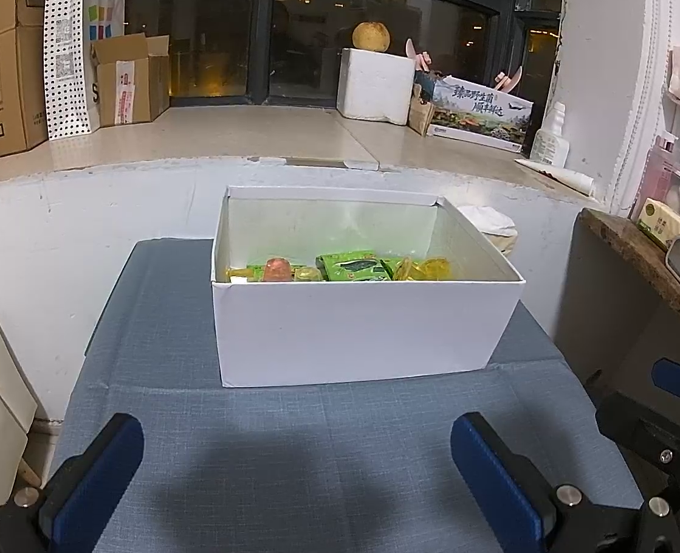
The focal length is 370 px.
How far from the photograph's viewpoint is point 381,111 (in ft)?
2.810

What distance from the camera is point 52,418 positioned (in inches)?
28.00

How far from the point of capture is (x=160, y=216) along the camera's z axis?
51.8 centimetres

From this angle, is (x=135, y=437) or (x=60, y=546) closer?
(x=60, y=546)

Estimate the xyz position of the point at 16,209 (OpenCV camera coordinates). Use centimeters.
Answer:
(-52.3, -12.6, 43.7)

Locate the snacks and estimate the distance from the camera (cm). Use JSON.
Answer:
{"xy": [350, 269], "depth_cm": 45.4}

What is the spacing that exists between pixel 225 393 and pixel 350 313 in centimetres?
13.9

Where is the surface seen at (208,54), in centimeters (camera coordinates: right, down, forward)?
(-33.8, -61.9, 85.1)

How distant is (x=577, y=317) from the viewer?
0.867 m

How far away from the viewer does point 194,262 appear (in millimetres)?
493

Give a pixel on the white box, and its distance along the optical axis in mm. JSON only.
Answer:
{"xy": [356, 330], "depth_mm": 314}

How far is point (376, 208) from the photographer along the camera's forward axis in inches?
18.92

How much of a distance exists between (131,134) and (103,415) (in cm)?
55.8

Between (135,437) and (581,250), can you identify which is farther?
(581,250)

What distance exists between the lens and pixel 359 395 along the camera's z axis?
1.131ft

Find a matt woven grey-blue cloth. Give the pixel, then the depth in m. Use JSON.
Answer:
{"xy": [319, 494], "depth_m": 0.253}

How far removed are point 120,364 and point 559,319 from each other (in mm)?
957

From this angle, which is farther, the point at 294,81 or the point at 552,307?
the point at 294,81

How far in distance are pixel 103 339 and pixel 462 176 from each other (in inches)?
22.53

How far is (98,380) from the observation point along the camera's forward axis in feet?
0.984
